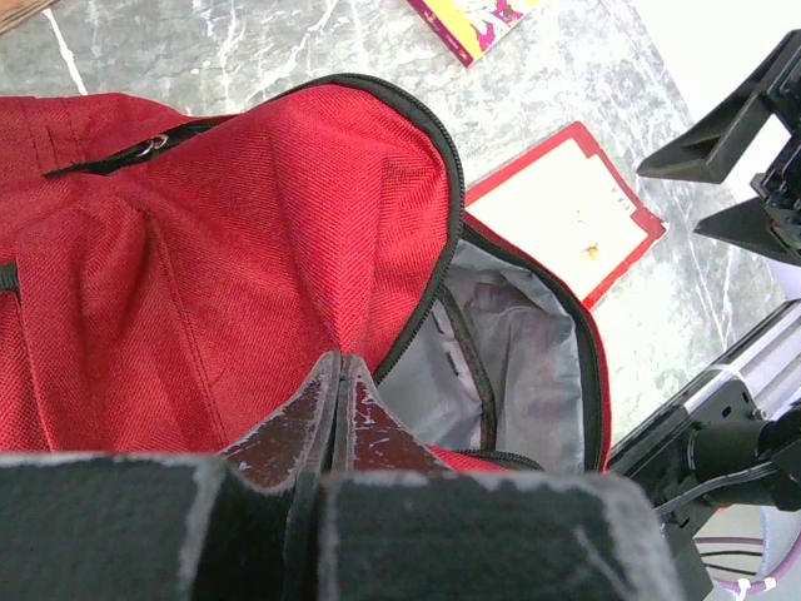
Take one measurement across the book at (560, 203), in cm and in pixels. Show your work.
True size ≈ 13.0 cm
Edge pixels: (515, 159), (626, 269)
Size in the image = √((626 - 515)² + (269 - 159)²) = 156 px
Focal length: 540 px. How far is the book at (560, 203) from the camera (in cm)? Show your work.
Distance from the camera = focal length · true size / size in the image = 540 · 13.0 / 156 = 45.0 cm
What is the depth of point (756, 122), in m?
0.338
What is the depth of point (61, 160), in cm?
24.0
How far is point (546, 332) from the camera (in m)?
0.286
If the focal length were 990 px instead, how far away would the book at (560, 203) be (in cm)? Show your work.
Distance from the camera = focal length · true size / size in the image = 990 · 13.0 / 156 = 82.5 cm
